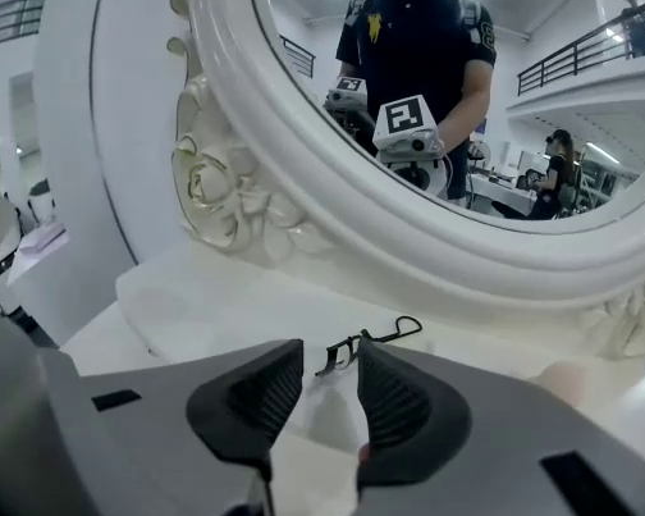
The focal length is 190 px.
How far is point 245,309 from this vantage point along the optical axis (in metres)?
0.174

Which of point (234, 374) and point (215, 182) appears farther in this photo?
point (215, 182)

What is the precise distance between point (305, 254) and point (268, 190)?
70 millimetres

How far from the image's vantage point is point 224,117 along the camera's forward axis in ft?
0.459

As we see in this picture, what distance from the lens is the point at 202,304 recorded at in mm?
175

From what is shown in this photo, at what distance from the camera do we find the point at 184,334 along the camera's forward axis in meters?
0.145

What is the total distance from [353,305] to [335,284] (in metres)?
0.027

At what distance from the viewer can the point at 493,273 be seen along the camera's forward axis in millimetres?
102

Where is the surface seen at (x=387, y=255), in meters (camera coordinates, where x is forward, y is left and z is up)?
(0.131, -0.045, 0.002)

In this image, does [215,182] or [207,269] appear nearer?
[215,182]

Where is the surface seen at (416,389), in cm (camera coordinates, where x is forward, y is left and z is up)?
(5.9, -3.4, -4.9)

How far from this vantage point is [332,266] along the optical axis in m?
0.182

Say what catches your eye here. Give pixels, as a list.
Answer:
- curler (367, 342)

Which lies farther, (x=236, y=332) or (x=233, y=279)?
(x=233, y=279)

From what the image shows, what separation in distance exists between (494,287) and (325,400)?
137 mm

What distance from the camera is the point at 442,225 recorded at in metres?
0.109

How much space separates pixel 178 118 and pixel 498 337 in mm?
405

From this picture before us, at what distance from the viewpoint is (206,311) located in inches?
6.61
